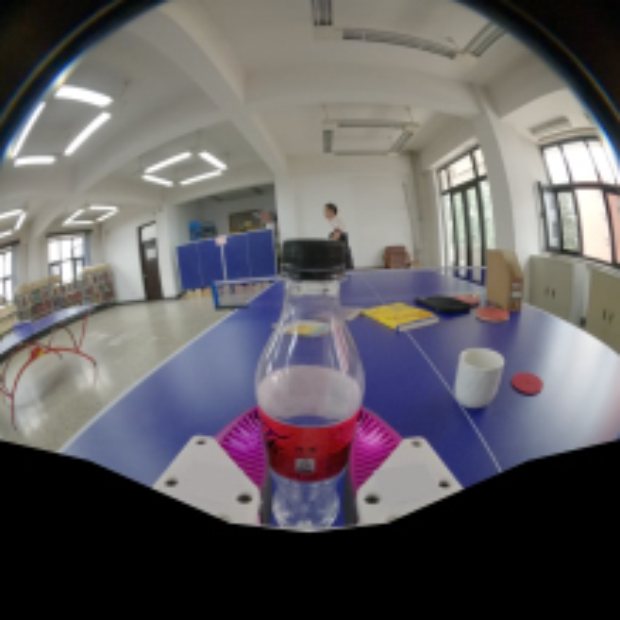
distance from camera to point (426, 242)	6.19 m
point (431, 244) camera range	5.91 m
point (403, 123) depth (from camera)	3.10 m
